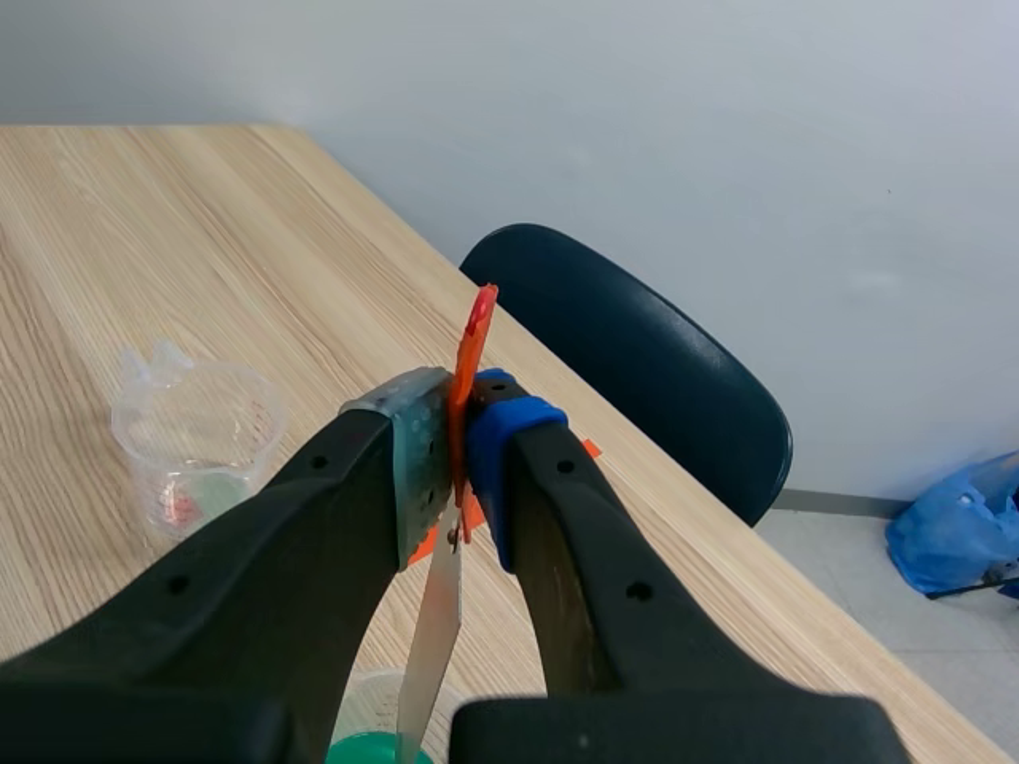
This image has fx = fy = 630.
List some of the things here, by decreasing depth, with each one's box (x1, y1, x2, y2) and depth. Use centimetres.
blue plastic bag: [885, 452, 1019, 594], 161.0 cm
dark blue chair: [462, 224, 791, 525], 67.4 cm
clear plastic cup: [111, 341, 285, 538], 45.0 cm
clear plastic cup: [326, 668, 463, 764], 34.5 cm

